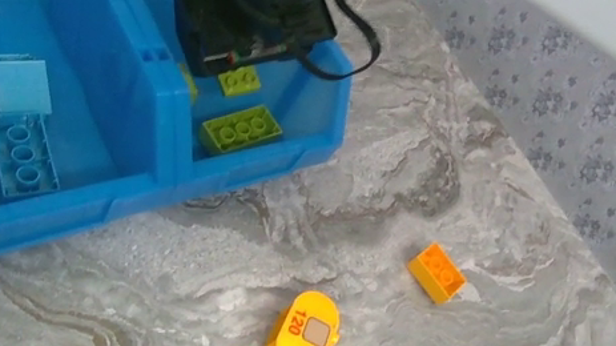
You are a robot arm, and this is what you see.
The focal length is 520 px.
Straight-line distance, the table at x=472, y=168 to the orange brick at x=435, y=272?
(A) 7.2 inches
(B) 3.4 inches
Answer:
A
teleop here, will the orange brick fit between the pads at 1.3 inches open?
(A) No
(B) Yes
Answer:
A
Now determine: the orange brick or the table, which is farther from the camera?
(A) the table
(B) the orange brick
Answer:
A
